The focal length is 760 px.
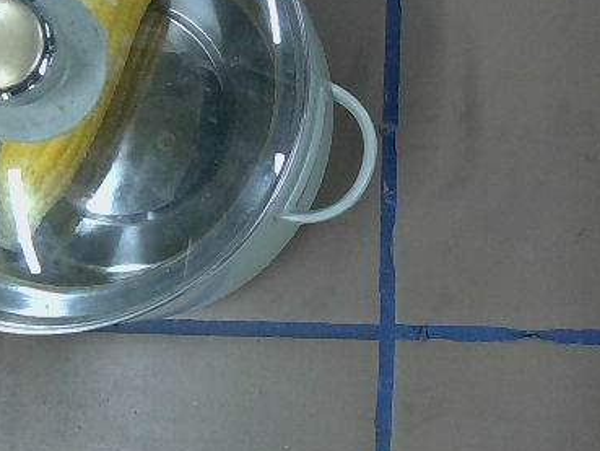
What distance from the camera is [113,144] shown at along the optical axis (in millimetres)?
433

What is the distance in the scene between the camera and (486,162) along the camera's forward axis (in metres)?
0.480

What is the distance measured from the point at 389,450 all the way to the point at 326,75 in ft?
0.798

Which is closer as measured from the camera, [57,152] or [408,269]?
[57,152]

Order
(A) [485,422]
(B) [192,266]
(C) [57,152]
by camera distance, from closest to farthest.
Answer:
(B) [192,266] → (C) [57,152] → (A) [485,422]

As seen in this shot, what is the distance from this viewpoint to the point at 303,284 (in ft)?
1.603

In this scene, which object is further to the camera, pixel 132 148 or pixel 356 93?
pixel 356 93

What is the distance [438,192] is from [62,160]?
226 mm

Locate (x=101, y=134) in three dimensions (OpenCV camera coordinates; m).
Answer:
(-0.109, -0.050, 0.430)

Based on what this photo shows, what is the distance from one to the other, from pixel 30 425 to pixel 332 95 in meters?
0.294

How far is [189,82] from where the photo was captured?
458 mm

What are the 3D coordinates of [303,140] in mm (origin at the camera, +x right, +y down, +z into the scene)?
(2, -41, 364)

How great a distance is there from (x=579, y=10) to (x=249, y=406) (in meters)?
0.332

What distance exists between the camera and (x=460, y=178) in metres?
0.482

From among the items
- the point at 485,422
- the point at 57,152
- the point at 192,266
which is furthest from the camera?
the point at 485,422

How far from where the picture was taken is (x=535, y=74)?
0.479m

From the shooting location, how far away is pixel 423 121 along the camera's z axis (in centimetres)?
48.5

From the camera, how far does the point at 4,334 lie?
504 mm

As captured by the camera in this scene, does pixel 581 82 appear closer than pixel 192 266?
No

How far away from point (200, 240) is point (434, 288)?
0.179 m

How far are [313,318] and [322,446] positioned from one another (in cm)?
8.3

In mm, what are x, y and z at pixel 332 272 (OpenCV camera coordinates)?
(21, 31, 487)

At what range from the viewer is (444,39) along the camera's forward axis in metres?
0.485
